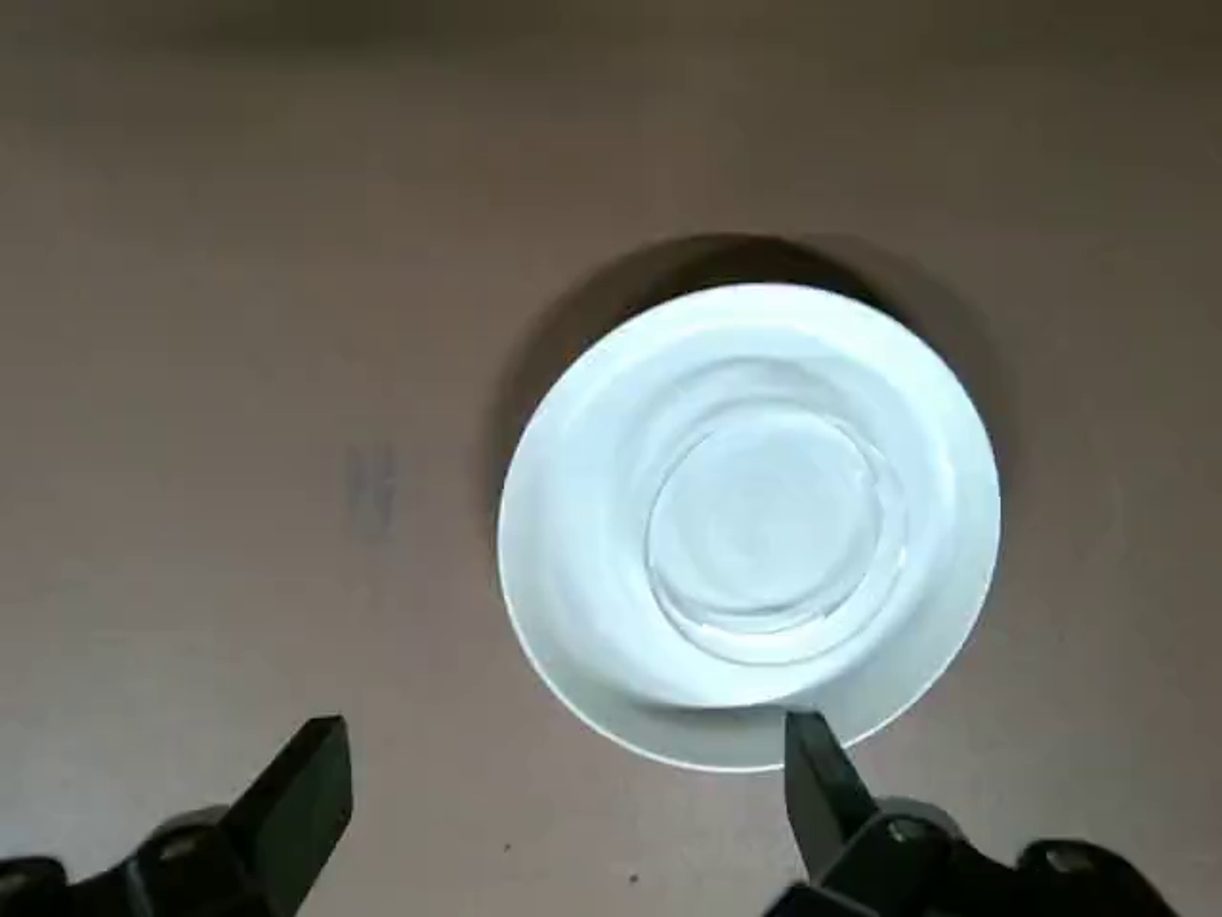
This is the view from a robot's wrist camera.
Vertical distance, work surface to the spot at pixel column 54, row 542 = 0.0 centimeters
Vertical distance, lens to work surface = 27.0 centimeters
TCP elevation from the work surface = 12.9 centimeters
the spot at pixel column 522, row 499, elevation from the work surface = 1.5 centimeters
